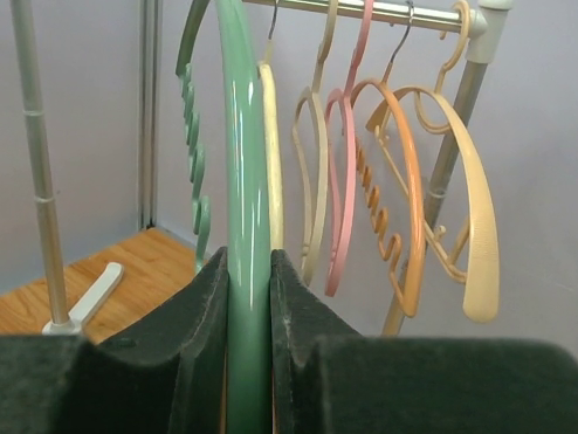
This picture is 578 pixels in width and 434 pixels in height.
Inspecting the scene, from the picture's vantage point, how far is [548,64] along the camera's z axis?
552mm

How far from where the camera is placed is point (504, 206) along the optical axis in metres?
0.633

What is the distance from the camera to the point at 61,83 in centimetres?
76.5

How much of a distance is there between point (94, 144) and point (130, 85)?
138 millimetres

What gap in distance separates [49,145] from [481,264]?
0.750 metres

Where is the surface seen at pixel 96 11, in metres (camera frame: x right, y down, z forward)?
(-0.337, -0.360, 0.766)

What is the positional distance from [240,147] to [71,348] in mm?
101

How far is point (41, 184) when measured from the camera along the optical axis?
0.557 m

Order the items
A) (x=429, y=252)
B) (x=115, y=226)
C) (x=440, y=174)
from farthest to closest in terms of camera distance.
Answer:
(x=115, y=226) → (x=429, y=252) → (x=440, y=174)

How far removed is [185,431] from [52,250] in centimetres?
63.0

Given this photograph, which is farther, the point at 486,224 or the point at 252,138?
the point at 486,224

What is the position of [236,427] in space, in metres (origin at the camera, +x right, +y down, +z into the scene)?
(-0.012, 0.046, 0.101)

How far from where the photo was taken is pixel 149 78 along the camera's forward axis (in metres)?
0.898

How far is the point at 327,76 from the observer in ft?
2.344

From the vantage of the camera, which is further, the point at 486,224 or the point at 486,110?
the point at 486,110

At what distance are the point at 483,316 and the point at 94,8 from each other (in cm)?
77.4

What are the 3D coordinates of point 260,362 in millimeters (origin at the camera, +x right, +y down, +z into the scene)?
(-7, 34, 106)

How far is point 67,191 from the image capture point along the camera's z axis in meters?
0.860

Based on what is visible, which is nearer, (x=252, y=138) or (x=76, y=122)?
(x=252, y=138)

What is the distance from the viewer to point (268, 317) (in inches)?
4.46

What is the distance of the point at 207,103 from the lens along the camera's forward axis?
846 mm

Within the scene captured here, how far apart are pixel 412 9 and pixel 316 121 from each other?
136mm

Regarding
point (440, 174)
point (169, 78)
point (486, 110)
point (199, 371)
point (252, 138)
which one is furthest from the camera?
point (169, 78)
